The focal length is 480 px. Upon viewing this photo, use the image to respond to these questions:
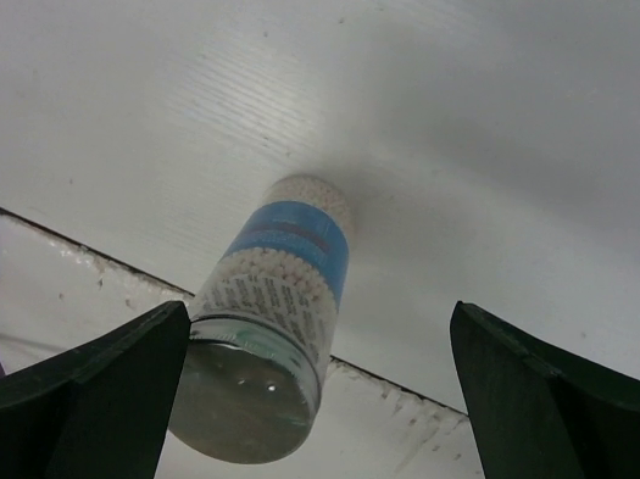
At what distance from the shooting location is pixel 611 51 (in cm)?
22.8

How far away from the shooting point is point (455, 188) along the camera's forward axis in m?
0.268

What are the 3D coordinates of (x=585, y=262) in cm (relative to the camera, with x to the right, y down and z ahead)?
(15.3, 1.3, 27.5)

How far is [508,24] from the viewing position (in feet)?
0.752

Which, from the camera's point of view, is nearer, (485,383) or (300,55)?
(485,383)

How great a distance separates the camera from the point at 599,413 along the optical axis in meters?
0.068

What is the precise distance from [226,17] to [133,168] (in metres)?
0.106

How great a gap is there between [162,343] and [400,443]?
28.1 centimetres

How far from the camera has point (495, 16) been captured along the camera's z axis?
0.229 m

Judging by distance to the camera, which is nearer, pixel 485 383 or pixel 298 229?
pixel 485 383

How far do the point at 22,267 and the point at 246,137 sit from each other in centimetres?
19.8

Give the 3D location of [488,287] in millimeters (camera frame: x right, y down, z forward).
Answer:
(102, 29, 291)

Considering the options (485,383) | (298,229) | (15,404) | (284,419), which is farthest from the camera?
(298,229)

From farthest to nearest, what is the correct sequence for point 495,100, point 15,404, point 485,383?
point 495,100 → point 485,383 → point 15,404

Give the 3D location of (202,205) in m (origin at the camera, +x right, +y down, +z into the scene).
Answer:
(-0.072, -0.021, 0.295)

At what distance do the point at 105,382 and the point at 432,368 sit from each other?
0.871 feet

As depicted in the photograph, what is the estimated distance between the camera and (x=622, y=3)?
21.9cm

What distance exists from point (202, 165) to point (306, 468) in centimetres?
25.7

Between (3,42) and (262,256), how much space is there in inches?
8.30

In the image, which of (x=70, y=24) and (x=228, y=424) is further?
(x=70, y=24)

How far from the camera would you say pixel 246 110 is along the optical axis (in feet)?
0.871

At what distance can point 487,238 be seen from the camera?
277mm

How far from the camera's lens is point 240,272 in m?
0.184
